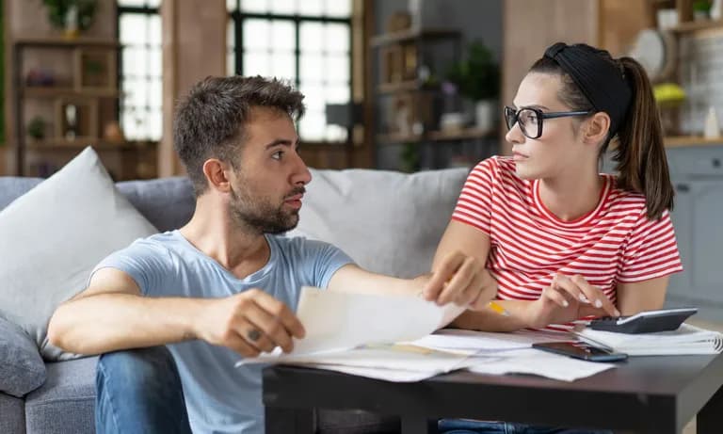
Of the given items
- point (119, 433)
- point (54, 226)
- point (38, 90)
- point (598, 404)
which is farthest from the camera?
point (38, 90)

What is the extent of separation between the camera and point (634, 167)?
75.8 inches

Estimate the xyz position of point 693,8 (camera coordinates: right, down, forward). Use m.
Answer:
(2.23, -1.40, 6.38)

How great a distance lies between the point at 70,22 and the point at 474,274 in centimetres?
881

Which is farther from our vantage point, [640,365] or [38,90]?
[38,90]

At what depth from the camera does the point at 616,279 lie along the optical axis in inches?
75.4

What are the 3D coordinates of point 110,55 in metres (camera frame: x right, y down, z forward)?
(-2.54, -1.64, 9.61)

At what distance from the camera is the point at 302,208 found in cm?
261

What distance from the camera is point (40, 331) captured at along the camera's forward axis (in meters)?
2.35

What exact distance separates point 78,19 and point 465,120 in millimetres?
3922

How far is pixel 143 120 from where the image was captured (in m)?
10.0

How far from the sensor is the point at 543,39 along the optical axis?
7.00 metres

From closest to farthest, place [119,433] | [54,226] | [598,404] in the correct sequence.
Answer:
1. [598,404]
2. [119,433]
3. [54,226]

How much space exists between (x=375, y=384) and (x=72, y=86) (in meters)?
9.13

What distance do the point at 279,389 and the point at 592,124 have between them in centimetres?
98

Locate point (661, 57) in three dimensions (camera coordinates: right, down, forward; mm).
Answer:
(2008, -1065, 6355)

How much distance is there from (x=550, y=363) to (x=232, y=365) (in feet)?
2.15

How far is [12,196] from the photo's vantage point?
2658 millimetres

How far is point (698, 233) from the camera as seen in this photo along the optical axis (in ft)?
19.1

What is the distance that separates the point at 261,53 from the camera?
34.9 feet

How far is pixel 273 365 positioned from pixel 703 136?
5702mm

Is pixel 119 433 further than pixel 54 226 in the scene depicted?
No
